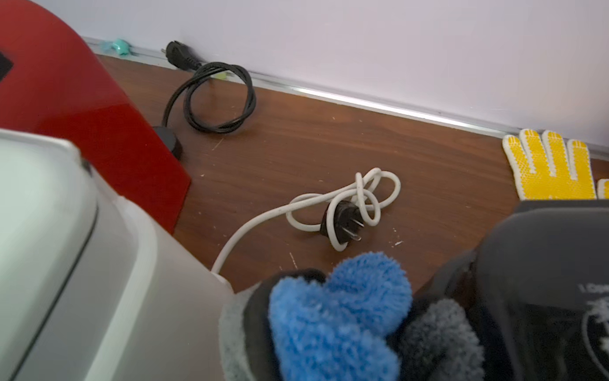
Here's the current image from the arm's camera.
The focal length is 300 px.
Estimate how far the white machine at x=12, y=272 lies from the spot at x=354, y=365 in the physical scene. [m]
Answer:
0.094 metres
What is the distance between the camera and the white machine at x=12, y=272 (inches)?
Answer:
3.4 inches
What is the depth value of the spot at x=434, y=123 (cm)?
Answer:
42.9 centimetres
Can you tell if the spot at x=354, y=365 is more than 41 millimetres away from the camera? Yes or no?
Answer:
yes
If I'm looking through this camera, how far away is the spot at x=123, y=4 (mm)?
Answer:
497 millimetres
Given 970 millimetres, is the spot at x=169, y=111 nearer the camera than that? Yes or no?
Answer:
yes
